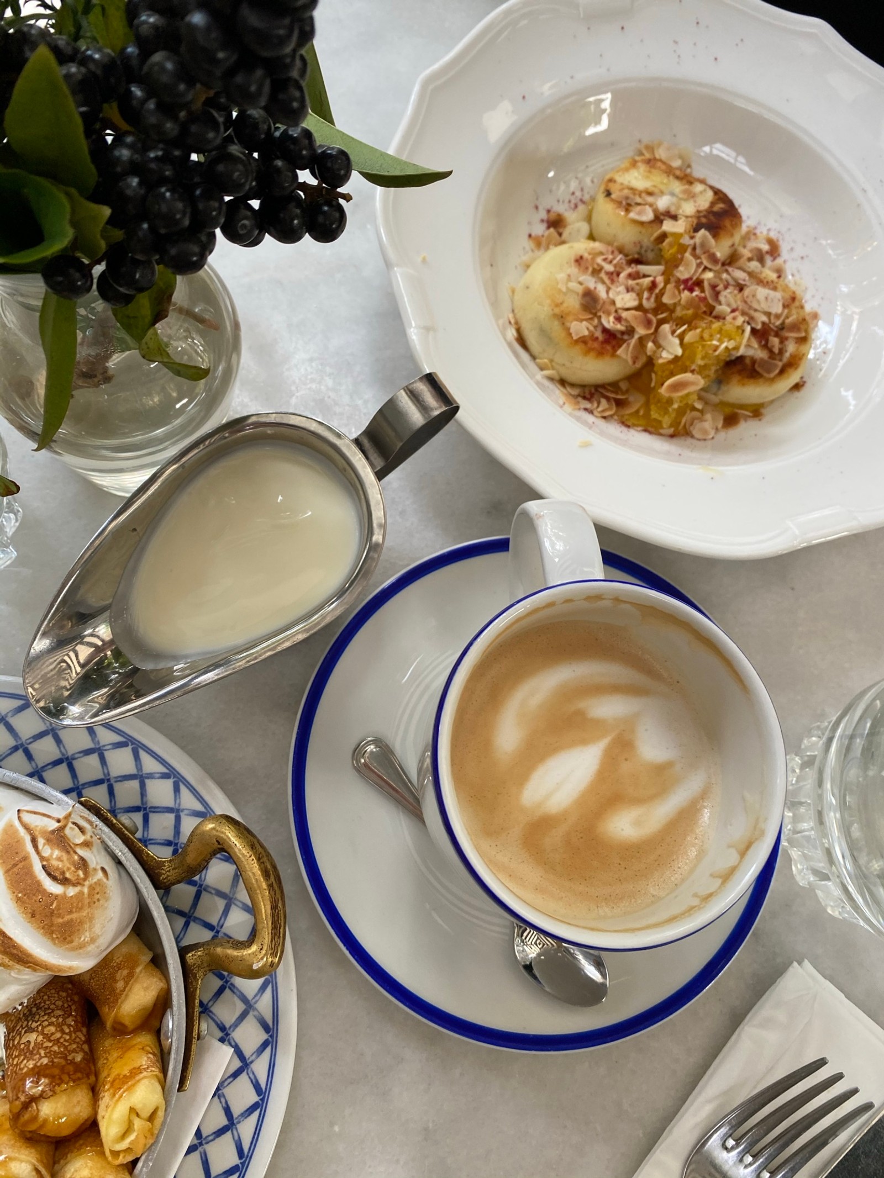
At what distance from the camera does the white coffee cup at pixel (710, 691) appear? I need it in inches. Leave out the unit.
13.6
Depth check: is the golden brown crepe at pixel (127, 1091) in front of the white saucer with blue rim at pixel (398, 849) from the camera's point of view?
Yes
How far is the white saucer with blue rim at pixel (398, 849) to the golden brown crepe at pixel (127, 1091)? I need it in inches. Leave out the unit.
4.3
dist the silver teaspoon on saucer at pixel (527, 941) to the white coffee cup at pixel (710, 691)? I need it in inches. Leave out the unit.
4.1
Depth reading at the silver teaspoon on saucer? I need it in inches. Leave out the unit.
14.6
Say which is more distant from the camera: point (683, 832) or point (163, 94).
point (683, 832)
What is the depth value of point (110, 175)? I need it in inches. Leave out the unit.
9.6
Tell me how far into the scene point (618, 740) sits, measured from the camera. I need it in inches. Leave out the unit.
13.9
